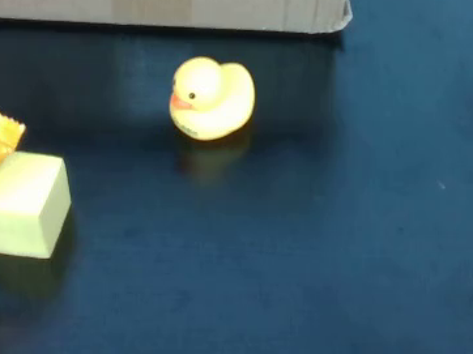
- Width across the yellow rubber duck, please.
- About 4.8 centimeters
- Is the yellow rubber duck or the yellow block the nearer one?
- The yellow block
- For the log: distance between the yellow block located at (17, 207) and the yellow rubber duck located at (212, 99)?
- About 11.8 centimeters
